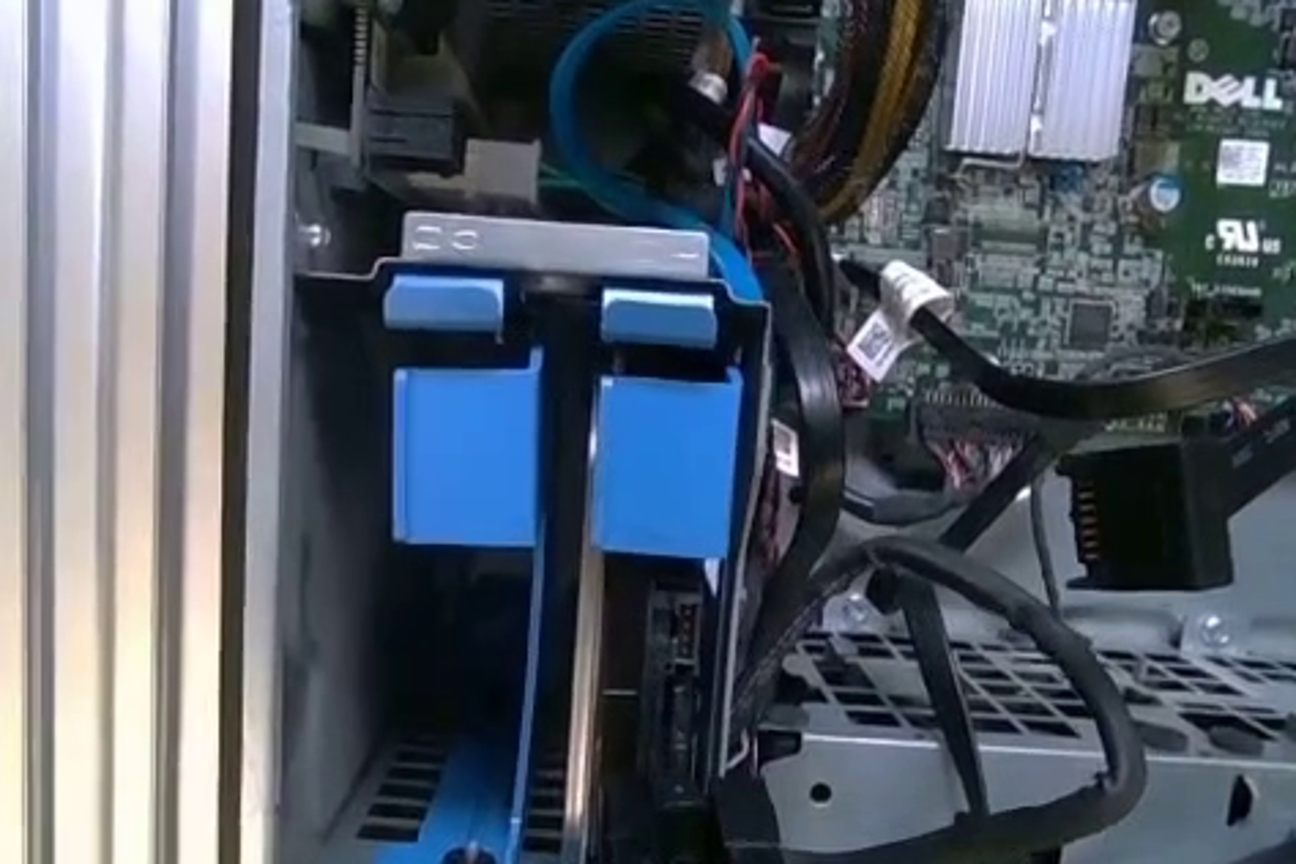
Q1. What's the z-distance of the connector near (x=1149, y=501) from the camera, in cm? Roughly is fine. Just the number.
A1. 10

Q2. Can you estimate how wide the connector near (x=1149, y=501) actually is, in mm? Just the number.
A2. 14

